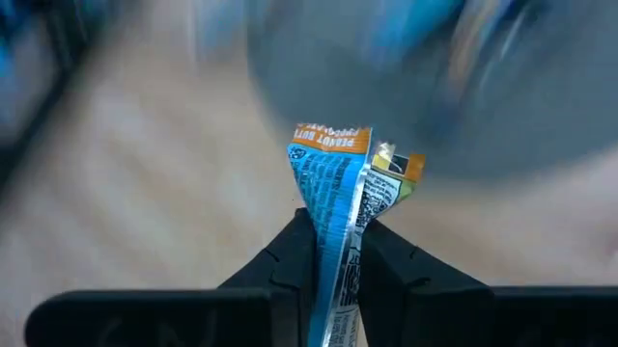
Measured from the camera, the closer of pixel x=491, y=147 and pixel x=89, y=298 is pixel x=89, y=298.
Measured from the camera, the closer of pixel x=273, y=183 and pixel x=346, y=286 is pixel x=346, y=286.
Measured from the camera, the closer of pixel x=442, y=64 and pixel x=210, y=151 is pixel x=442, y=64.
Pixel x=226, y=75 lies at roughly 323 mm from the camera.
